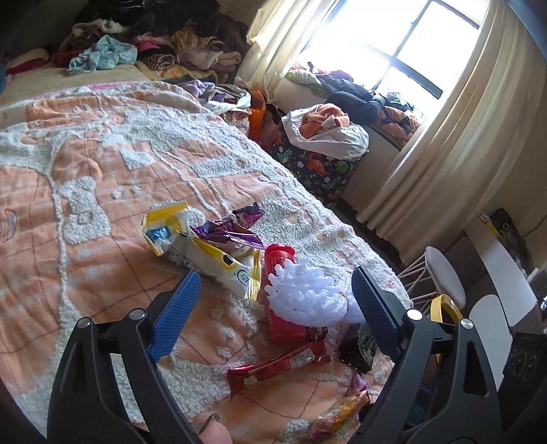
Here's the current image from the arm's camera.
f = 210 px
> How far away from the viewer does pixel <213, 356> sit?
I'd say 121 millimetres.
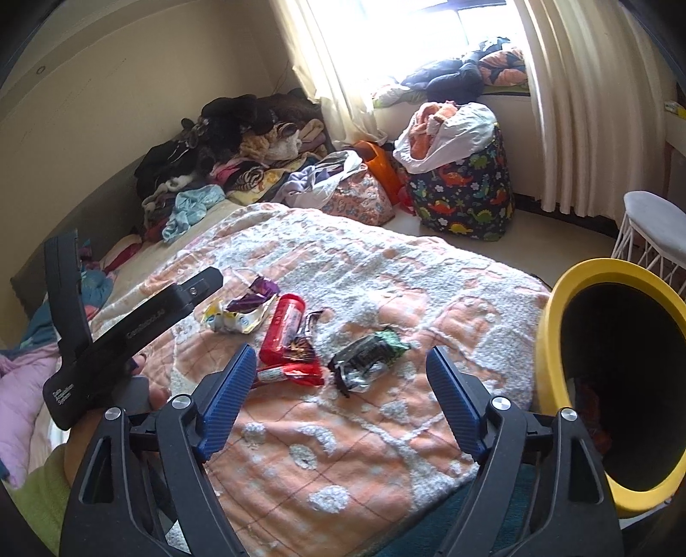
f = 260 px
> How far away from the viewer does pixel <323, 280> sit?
I'd say 365 millimetres.
